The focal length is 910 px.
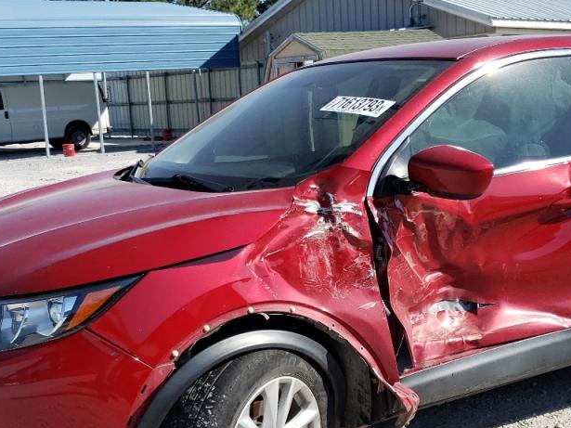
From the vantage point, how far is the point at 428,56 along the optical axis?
3952mm

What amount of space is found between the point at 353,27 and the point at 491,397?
22.7 metres

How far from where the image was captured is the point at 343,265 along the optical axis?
320 cm

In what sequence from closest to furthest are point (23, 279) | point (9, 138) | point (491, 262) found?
point (23, 279)
point (491, 262)
point (9, 138)

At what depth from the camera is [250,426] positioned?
297cm

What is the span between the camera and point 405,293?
337 centimetres

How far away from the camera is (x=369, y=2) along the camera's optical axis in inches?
1015

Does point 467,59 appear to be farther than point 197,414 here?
Yes

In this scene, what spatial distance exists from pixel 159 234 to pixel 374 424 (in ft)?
3.71

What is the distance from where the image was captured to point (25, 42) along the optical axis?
22984mm

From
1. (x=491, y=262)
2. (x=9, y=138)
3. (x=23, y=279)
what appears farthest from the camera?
(x=9, y=138)

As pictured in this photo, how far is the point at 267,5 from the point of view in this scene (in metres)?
70.5

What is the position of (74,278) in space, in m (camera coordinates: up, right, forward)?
(-0.20, -0.65, 2.82)

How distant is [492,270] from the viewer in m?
3.60

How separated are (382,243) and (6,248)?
4.31 feet

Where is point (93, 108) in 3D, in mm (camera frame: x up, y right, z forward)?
(3014, -5518, 26760)

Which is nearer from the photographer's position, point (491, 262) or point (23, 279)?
point (23, 279)

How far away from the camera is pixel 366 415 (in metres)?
3.33

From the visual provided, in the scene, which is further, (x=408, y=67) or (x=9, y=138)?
(x=9, y=138)

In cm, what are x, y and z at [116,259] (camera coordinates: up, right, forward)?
(-14, -53, 286)

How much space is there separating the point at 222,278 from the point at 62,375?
0.58m

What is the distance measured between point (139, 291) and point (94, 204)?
2.44ft

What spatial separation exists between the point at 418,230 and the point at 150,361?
117 centimetres
